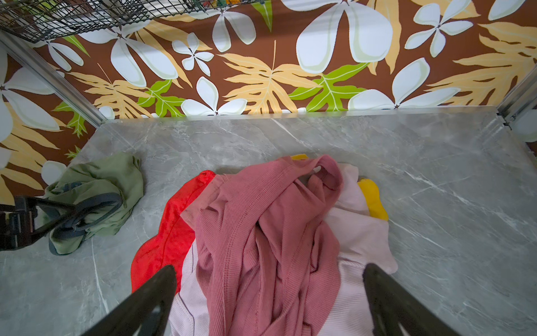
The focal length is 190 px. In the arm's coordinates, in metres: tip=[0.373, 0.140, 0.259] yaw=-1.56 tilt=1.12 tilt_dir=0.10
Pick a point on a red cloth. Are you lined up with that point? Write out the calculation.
Red cloth: pixel (165, 250)
Where the gripper would land if it went straight down: (289, 296)
Gap right in the picture ≈ -0.202 m
Gap up in the picture ≈ 0.067 m
Picture right, in the arm's axes = (cos(yaw), sin(yaw)) = (cos(-1.56), sin(-1.56)) = (0.011, -1.000)
Picture up, in the arm's axes = (-sin(yaw), cos(yaw)) = (1.000, 0.011)
Move = gap right · picture right + gap up · picture up = -0.202 · (0.011, -1.000) + 0.067 · (1.000, 0.011) = (0.065, 0.203) m
New position = tip + move = (0.373, 0.140) + (0.065, 0.203) = (0.438, 0.343) m
Distance to move = √(0.065² + 0.203²) = 0.213 m
Lined up (within 0.02 m)? 0.213 ≥ 0.02, so no
